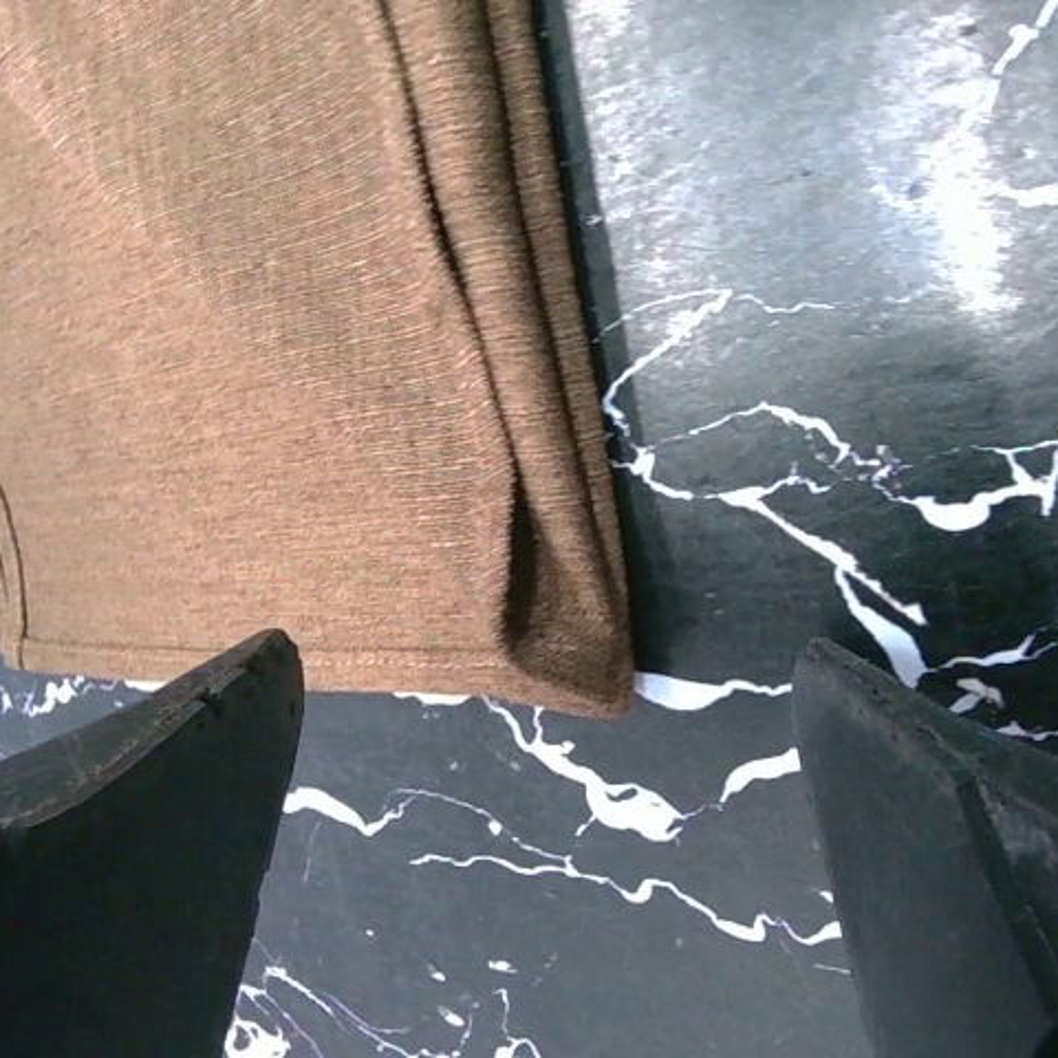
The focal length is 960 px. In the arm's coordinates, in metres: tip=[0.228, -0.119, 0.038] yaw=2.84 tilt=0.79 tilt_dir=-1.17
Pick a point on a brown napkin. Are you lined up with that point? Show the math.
Brown napkin: pixel (223, 210)
Where the gripper would land, going straight down: (609, 612)
Offset right in the picture ≈ -0.093 m
Offset up in the picture ≈ 0.067 m
Picture right, in the arm's axes = (cos(yaw), sin(yaw)) = (cos(2.84), sin(2.84)) = (-0.955, 0.297)
Picture up, in the arm's axes = (-sin(yaw), cos(yaw)) = (-0.297, -0.955)
Move = offset right × picture right + offset up × picture up = -0.093 × (-0.955, 0.297) + 0.067 × (-0.297, -0.955) = (0.069, -0.092) m
Goal = tip + move = (0.228, -0.119) + (0.069, -0.092) = (0.297, -0.211) m
Length of the move = √(0.069² + (-0.092)²) = 0.115 m
Lined up (within 0.02 m)? 0.115 ≥ 0.02, so no
